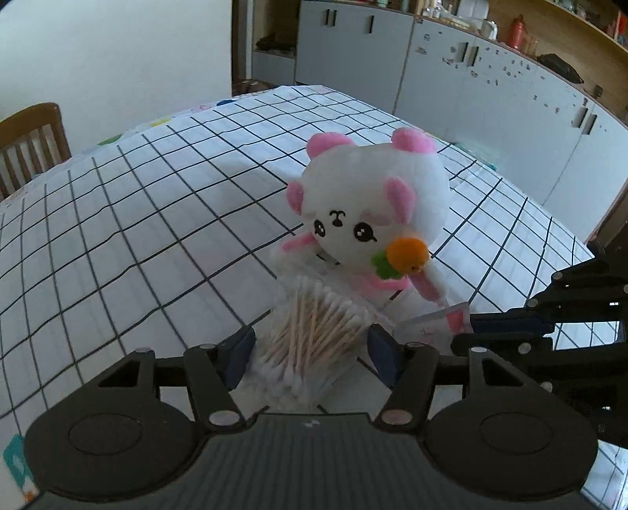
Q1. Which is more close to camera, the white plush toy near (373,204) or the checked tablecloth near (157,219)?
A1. The white plush toy

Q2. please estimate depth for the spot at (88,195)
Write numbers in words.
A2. Ten inches

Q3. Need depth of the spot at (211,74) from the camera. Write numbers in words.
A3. Thirty-nine inches

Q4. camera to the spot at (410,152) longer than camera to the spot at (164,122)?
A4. No

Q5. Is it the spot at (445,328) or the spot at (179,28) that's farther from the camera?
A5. The spot at (179,28)

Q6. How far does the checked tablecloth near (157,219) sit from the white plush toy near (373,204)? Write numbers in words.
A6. Seven inches

